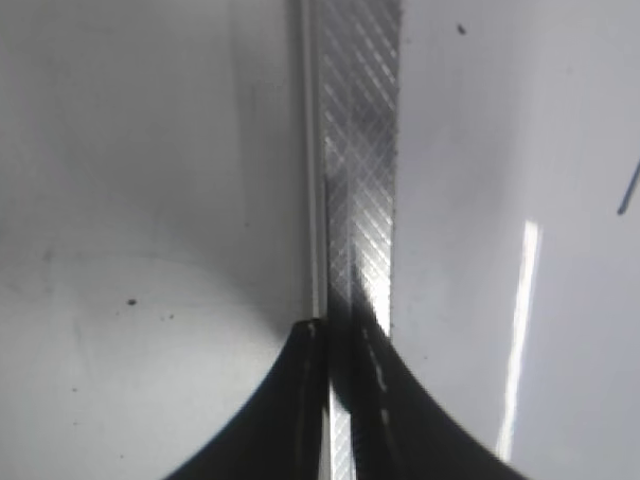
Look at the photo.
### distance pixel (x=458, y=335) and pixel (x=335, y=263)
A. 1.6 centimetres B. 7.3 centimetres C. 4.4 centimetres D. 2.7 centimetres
C

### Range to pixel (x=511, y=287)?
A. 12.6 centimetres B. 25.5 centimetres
A

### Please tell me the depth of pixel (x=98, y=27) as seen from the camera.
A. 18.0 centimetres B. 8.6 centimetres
B

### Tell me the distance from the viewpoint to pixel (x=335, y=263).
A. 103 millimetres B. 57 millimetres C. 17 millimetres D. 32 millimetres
A

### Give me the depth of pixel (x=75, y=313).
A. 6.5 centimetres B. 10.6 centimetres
B

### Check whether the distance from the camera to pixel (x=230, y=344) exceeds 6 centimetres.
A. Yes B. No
A

